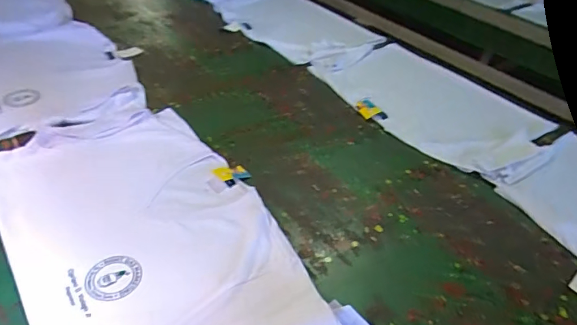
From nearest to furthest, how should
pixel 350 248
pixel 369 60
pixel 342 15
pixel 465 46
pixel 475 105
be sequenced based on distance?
pixel 350 248 < pixel 475 105 < pixel 369 60 < pixel 342 15 < pixel 465 46

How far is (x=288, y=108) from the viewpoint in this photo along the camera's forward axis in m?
1.009

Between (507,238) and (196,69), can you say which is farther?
(196,69)

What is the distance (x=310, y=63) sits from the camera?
3.802ft

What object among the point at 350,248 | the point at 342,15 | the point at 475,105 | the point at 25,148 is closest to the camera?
the point at 350,248

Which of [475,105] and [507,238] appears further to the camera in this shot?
[475,105]

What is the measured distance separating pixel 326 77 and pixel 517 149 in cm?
47.5

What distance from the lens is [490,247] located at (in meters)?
0.714

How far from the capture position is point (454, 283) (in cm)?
65.4

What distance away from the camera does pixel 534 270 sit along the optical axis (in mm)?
683

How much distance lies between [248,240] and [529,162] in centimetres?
59.0

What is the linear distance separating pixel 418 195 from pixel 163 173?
46.9 cm

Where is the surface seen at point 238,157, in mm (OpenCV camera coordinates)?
(-98, -9, 855)

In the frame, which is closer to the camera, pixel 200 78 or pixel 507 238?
pixel 507 238

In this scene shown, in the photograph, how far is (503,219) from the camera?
761 mm

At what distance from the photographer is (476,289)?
0.651m

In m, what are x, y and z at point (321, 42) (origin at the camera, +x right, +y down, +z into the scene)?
(0.091, -0.333, 1.215)

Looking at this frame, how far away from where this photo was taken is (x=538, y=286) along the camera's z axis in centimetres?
66.2

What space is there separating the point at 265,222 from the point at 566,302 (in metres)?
0.464

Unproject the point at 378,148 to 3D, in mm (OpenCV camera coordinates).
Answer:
(188, -30, 913)

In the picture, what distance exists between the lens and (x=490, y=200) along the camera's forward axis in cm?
80.0

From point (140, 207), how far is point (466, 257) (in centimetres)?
53.8

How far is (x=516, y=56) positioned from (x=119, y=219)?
4.584 feet
